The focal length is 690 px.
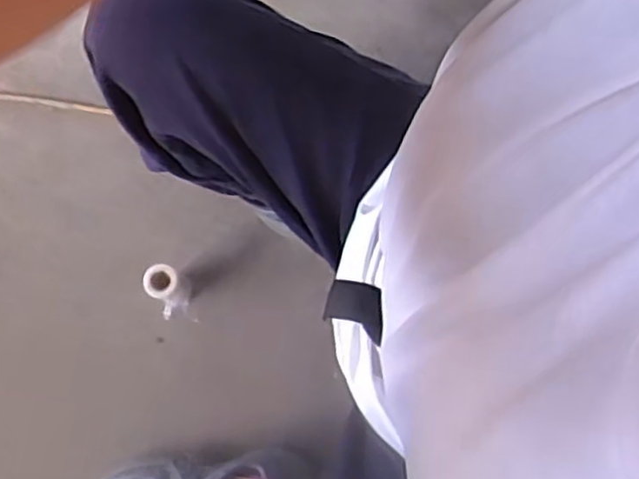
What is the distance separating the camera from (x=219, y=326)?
910 mm

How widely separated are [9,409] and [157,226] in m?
0.32

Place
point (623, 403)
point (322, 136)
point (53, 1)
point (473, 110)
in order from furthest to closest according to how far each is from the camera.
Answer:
point (322, 136) → point (473, 110) → point (53, 1) → point (623, 403)

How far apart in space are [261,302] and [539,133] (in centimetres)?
70.0

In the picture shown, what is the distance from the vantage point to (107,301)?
2.987 ft

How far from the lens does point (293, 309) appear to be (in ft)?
2.94

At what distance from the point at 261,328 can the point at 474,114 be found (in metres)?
0.69

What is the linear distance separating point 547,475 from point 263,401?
0.73m

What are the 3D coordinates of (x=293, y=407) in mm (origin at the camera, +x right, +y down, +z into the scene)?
(-34, 218, 899)

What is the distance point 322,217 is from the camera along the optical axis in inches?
22.70

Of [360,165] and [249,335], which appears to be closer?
[360,165]

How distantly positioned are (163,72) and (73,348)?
539mm

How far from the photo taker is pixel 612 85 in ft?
0.67

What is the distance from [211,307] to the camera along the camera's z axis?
35.75 inches

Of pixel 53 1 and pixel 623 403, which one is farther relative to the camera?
pixel 53 1

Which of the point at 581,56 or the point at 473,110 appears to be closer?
the point at 581,56

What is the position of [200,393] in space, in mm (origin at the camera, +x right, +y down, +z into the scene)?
(-157, 203, 911)

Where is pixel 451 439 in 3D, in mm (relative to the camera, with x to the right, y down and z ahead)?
(48, 72, 250)

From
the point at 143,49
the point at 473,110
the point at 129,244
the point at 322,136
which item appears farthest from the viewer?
the point at 129,244

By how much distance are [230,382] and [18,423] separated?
29.1 cm

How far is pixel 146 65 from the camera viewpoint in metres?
0.49

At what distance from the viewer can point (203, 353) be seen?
0.91 metres

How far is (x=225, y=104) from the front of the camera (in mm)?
514
